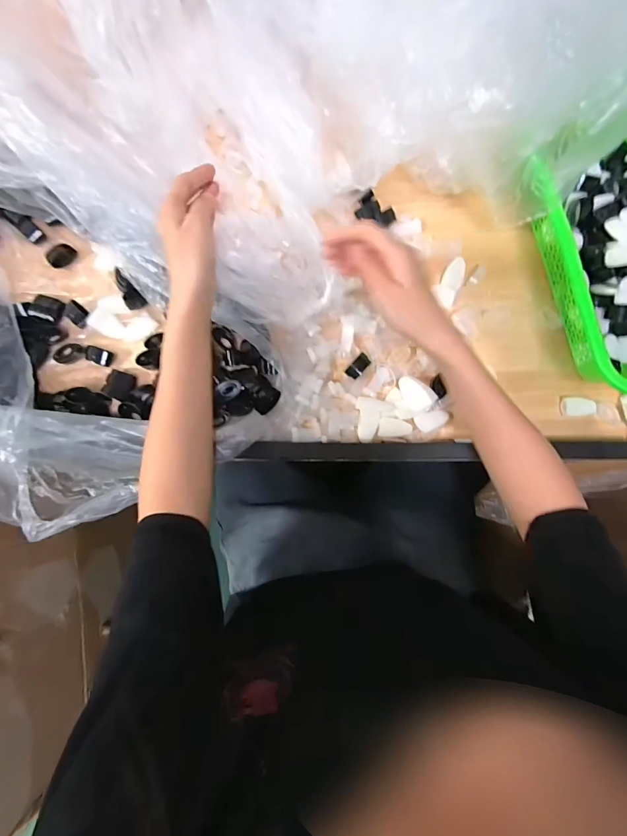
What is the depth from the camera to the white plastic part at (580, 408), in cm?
45.5
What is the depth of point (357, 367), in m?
0.444
